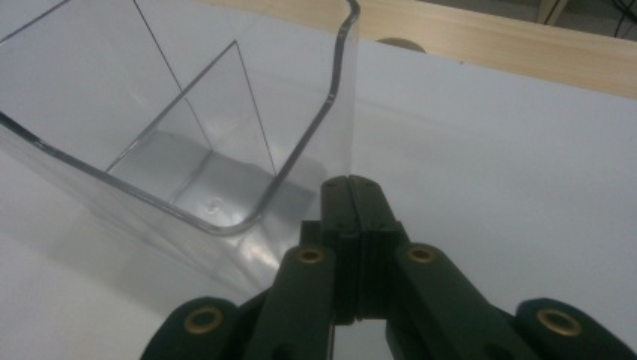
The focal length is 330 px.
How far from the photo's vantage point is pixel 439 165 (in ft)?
0.564

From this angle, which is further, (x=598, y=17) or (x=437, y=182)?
(x=598, y=17)

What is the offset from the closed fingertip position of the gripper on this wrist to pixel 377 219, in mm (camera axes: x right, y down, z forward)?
(6, 3, -32)

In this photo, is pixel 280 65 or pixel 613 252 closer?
pixel 613 252

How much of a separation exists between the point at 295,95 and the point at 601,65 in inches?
8.78

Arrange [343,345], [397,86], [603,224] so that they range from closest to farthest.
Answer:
[343,345]
[603,224]
[397,86]

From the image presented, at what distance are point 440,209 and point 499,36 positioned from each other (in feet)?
0.611

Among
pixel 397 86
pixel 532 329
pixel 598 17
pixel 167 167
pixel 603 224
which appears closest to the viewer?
pixel 532 329

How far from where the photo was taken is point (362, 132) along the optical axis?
18.8 centimetres

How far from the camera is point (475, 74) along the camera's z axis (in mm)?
209

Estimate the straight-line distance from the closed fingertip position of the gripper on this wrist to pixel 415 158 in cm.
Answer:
7.9

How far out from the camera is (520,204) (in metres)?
0.157

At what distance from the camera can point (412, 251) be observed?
7.1 cm

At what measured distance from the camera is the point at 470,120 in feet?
0.615

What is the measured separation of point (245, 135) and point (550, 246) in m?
0.164

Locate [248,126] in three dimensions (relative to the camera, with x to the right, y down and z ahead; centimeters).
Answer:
(-4.1, -3.2, 19.6)

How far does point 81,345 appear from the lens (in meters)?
0.134

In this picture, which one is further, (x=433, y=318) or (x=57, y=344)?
(x=57, y=344)

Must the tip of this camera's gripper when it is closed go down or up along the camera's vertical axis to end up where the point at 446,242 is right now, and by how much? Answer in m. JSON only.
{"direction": "down", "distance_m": 0.022}

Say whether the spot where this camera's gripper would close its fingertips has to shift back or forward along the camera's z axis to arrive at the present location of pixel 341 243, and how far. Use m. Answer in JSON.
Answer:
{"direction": "back", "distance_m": 0.037}

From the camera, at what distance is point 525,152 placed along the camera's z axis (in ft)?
0.568

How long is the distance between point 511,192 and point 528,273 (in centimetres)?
4.1

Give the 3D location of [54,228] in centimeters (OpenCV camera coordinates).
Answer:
(-13.4, 2.5, 16.5)

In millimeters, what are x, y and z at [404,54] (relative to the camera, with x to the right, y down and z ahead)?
(60, -86, 224)

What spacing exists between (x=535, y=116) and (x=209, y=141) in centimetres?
18.9

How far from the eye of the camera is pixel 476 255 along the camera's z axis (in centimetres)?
14.5
